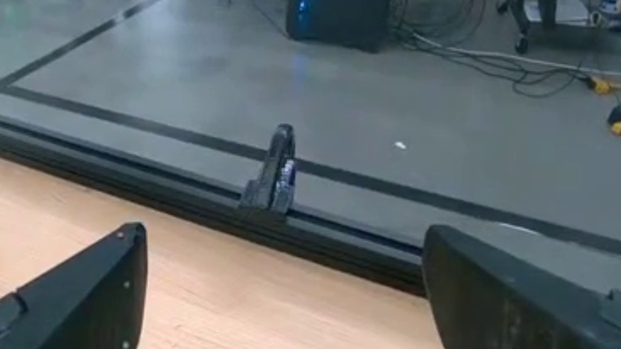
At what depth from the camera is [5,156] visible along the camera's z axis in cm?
33.5

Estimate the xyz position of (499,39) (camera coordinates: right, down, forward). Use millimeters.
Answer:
(876, -637, 2738)

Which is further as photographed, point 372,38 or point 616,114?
point 372,38

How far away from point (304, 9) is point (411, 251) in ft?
7.775

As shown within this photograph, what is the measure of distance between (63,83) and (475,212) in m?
1.579

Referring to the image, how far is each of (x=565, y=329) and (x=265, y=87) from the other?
218.9cm

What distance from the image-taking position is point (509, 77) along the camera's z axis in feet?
8.278

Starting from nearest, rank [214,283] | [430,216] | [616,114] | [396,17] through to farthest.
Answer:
[214,283] → [430,216] → [616,114] → [396,17]

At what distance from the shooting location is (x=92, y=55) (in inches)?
90.90

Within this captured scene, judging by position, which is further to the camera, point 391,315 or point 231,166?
point 231,166

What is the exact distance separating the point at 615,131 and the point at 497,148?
0.507m

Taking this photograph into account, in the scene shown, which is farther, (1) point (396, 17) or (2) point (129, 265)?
(1) point (396, 17)

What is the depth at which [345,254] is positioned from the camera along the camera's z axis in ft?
0.972

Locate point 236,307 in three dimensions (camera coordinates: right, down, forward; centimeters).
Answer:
(-3.7, 6.5, 26.7)

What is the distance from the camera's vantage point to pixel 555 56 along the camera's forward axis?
2.690 m

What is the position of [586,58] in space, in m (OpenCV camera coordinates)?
(1.236, -0.530, 2.697)

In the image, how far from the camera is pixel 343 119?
207.5 cm

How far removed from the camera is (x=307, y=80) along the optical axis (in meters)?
2.308

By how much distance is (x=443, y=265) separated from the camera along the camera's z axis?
3.90 inches

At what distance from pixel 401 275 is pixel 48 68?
225.1 centimetres

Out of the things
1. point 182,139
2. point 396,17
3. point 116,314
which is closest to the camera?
point 116,314

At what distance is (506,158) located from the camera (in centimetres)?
197.3

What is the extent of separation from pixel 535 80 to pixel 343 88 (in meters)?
0.860
